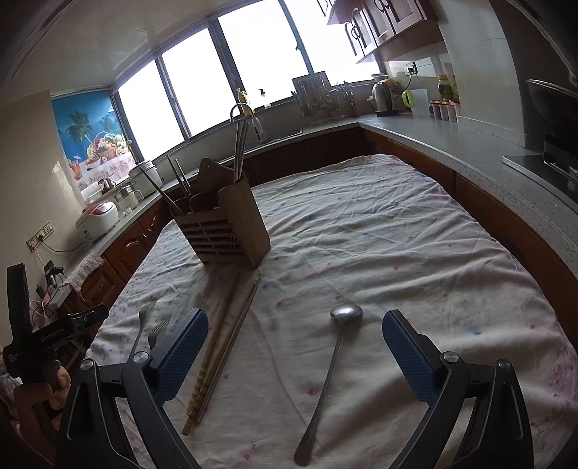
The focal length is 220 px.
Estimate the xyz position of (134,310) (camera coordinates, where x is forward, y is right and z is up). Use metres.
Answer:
(0.367, -0.335, -0.132)

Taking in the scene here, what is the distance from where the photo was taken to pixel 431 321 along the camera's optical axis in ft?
0.609

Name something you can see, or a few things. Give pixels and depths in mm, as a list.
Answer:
- spoon [333,355]: 198 mm
- wooden holder [231,225]: 315 mm

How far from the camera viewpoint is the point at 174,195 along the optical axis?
56.29 inches

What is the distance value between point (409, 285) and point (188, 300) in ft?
1.106

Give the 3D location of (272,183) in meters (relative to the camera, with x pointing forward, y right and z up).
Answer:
(0.640, -0.062, 0.192)

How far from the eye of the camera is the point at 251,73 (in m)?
1.522

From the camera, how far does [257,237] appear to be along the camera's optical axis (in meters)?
0.364

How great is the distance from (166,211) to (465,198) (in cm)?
169.8

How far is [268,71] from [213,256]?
193.9cm

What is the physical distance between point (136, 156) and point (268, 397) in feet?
8.873

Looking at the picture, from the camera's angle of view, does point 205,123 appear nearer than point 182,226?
No

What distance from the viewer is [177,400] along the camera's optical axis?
19.0cm

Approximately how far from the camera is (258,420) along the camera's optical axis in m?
0.159

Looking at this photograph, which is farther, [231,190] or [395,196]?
[395,196]

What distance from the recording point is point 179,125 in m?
1.777

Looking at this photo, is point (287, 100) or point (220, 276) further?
point (287, 100)

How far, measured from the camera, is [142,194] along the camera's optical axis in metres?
1.431
